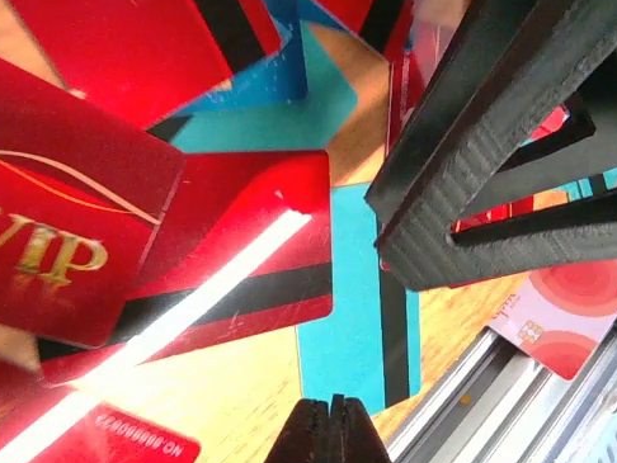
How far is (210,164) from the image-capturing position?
135 millimetres

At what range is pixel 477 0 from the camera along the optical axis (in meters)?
0.124

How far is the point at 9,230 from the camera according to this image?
0.369 ft

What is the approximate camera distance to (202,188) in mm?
135

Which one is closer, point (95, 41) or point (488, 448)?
point (95, 41)

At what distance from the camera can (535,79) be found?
0.083 meters

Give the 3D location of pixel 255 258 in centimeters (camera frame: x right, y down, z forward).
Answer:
(-1.5, 0.8, 14.7)

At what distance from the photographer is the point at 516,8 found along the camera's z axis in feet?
0.387

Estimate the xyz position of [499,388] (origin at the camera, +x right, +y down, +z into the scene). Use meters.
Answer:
(0.091, 0.075, 0.231)

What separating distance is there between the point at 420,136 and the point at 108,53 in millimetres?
79

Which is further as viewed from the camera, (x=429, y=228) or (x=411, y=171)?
(x=411, y=171)

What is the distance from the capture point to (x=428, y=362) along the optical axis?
0.195 meters

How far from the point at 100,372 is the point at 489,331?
0.604ft

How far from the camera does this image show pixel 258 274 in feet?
0.486

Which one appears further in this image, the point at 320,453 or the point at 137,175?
the point at 137,175

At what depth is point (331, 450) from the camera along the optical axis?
72 mm

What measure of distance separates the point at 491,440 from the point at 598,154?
15.0 centimetres

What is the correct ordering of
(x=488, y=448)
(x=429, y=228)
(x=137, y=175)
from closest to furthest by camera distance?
(x=429, y=228)
(x=137, y=175)
(x=488, y=448)

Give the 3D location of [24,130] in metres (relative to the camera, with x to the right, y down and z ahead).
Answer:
(-0.063, -0.022, 0.112)

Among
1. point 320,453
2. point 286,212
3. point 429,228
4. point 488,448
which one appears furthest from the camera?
point 488,448

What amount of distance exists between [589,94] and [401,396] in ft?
0.401

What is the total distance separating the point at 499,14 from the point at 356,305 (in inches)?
3.83

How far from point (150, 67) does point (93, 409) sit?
0.287 ft
